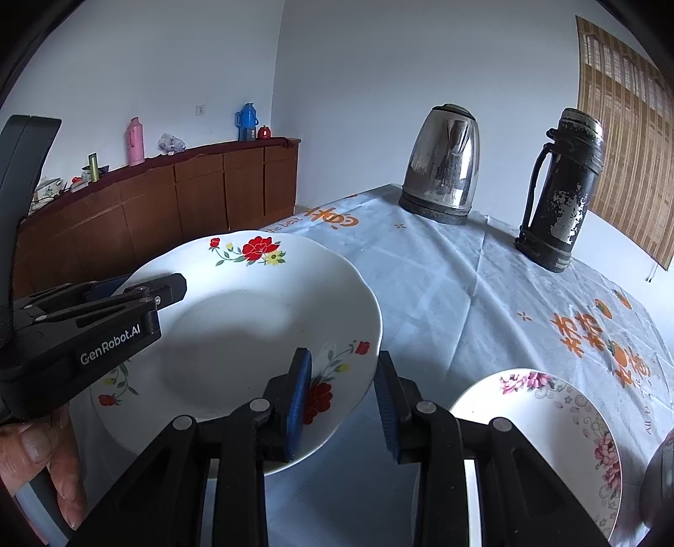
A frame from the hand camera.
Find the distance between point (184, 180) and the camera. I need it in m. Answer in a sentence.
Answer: Seen from the camera, point (184, 180) lies at a depth of 1.394 m.
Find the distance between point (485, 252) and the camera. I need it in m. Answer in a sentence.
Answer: Seen from the camera, point (485, 252) lies at a depth of 0.388 m.
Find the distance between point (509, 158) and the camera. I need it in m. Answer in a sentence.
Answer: Seen from the camera, point (509, 158) lies at a depth of 1.220 m.
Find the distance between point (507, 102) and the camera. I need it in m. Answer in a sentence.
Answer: Seen from the camera, point (507, 102) lies at a depth of 1.030 m.
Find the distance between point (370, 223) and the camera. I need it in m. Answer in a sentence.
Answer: Seen from the camera, point (370, 223) lies at a depth of 0.413 m.
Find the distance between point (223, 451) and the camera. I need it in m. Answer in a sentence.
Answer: Seen from the camera, point (223, 451) lies at a depth of 0.053 m.
